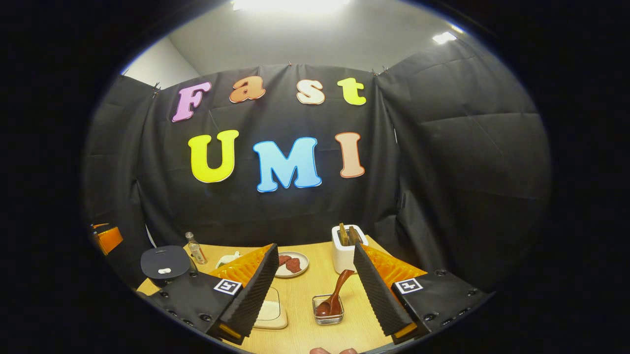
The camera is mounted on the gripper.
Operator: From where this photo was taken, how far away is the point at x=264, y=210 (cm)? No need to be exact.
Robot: Roughly 81 cm
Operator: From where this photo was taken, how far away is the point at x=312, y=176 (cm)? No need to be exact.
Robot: Roughly 87 cm
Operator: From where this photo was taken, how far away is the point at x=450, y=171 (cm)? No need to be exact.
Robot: Roughly 58 cm
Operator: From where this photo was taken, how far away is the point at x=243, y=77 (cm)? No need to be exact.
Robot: Roughly 73 cm
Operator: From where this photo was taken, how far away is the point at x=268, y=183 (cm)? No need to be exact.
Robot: Roughly 81 cm
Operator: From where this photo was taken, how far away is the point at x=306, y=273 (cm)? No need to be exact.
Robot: Roughly 53 cm
